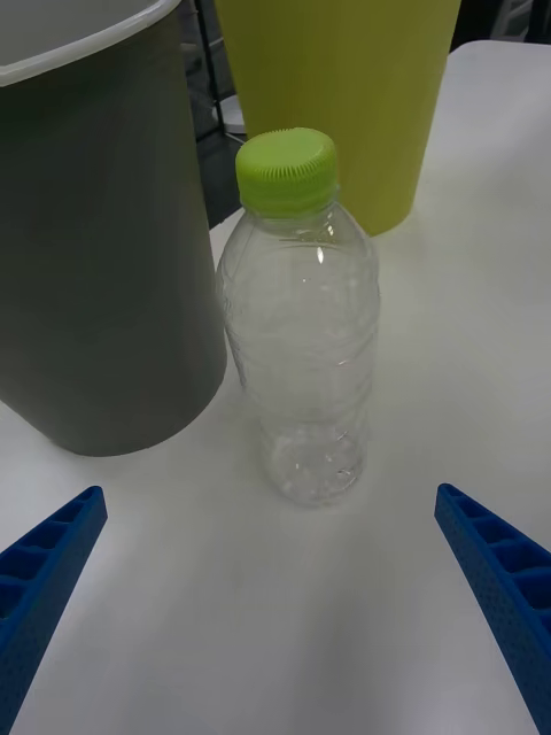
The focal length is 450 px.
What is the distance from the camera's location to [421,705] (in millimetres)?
209

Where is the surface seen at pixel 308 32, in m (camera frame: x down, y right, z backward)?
(-0.223, 0.023, -0.296)

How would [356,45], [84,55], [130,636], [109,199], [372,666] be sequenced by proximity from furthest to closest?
[356,45]
[130,636]
[372,666]
[109,199]
[84,55]

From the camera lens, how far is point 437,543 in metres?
0.253

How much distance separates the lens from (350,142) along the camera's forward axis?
35.8cm

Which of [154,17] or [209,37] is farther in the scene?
[209,37]

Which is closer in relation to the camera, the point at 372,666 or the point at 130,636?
the point at 372,666

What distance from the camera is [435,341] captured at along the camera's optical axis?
0.347 meters

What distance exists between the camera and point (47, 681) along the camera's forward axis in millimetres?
233

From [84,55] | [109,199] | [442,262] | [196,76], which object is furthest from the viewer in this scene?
[196,76]

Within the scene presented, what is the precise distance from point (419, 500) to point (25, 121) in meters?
0.263

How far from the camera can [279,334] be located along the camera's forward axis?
0.525ft

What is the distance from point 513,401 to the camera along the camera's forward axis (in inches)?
12.04

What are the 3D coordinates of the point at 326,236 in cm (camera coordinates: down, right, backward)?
(-4.3, 1.7, -14.5)

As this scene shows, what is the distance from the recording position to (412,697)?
0.692 feet

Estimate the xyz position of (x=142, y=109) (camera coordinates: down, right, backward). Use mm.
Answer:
(-101, -51, -175)

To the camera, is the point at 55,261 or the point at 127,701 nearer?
the point at 55,261

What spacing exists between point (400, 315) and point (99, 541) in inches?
10.84

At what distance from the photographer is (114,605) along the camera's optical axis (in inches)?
9.94

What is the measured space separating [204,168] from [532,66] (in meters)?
1.710

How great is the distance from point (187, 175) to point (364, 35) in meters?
0.176

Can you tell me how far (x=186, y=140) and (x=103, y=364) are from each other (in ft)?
0.399

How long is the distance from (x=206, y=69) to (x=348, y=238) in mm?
3149
